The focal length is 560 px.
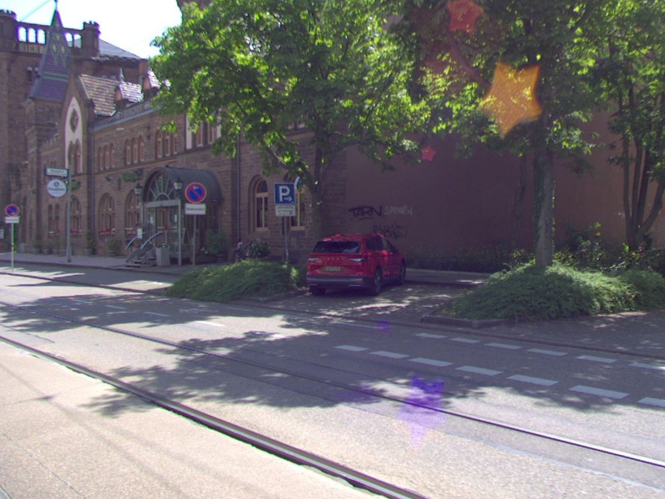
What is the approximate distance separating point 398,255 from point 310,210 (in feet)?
21.1

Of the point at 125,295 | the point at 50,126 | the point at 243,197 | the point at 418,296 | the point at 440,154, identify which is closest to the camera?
the point at 418,296

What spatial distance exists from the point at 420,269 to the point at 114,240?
21691mm

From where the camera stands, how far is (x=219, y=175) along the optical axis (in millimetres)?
26695

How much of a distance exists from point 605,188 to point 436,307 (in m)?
17.7

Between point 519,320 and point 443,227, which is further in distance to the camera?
point 443,227

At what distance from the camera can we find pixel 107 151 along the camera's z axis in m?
37.1

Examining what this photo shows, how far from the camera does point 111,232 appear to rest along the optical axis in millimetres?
37028

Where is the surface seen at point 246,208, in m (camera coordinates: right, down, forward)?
(-3.75, -1.79, 25.81)

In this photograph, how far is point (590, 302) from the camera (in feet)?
33.1

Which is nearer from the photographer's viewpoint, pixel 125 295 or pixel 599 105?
pixel 599 105

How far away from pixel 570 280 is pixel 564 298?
0.76m

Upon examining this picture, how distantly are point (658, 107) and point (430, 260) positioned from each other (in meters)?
10.5

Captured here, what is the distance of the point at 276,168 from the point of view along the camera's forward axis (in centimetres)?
2050

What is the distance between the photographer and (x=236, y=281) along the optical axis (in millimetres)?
15199

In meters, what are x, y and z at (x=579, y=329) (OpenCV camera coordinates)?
(4.04, 1.27, 8.87)

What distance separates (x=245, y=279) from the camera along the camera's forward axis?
15144mm

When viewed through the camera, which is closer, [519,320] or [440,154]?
[519,320]

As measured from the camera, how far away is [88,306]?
1404 centimetres

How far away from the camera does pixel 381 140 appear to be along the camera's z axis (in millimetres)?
18383

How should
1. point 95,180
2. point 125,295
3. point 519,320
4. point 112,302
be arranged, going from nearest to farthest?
point 519,320 < point 112,302 < point 125,295 < point 95,180

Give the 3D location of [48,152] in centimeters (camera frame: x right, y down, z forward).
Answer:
(-2119, -716, 4537)

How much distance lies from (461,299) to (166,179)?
1743 centimetres
